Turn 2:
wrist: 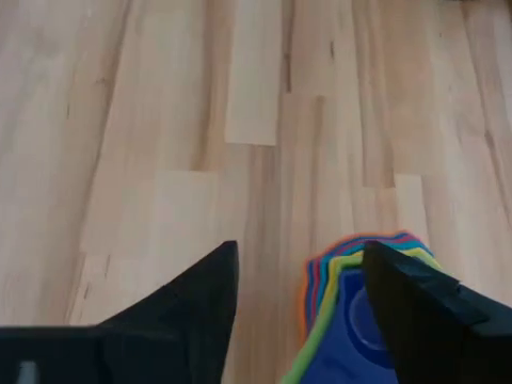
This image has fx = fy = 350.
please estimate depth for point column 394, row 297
approx. 8.4 centimeters
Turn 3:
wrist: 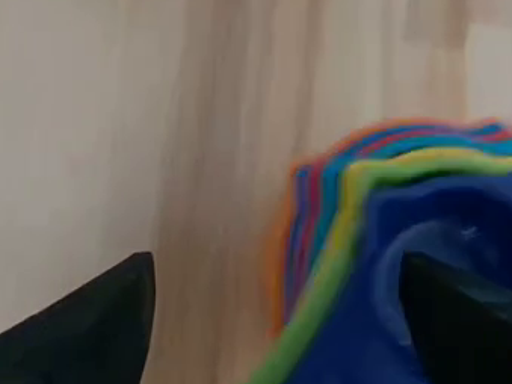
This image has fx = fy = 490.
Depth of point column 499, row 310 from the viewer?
approx. 7.8 centimeters
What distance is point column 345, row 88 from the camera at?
approx. 19.5 centimeters
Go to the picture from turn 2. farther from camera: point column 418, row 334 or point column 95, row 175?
point column 95, row 175
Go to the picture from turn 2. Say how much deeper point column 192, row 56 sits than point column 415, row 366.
approx. 22.8 centimeters
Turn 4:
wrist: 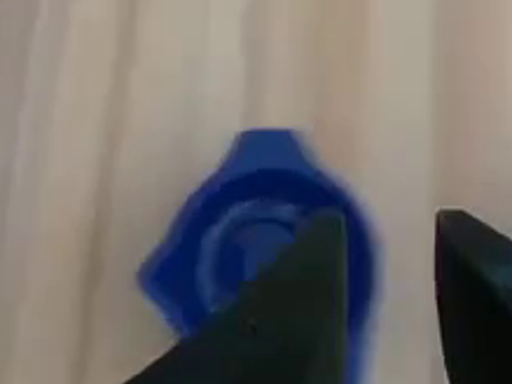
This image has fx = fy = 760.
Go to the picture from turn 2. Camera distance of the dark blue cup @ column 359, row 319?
approx. 17.2 centimeters
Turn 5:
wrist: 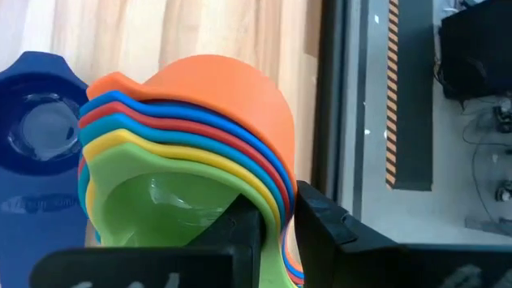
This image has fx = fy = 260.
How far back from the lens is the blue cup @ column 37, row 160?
approx. 12.7 centimeters
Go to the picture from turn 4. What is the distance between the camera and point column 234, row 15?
approx. 21.3 centimeters
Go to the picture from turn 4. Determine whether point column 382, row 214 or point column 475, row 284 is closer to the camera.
point column 475, row 284
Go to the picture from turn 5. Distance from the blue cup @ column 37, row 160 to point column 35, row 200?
approx. 2.1 centimeters
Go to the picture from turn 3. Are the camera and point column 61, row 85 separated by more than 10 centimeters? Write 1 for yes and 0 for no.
1
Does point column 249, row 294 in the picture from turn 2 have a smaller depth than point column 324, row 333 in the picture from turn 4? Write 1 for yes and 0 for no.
0
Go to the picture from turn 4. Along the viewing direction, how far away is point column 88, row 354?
approx. 20.0 centimeters
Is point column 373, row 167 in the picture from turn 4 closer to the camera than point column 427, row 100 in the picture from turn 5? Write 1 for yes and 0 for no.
1
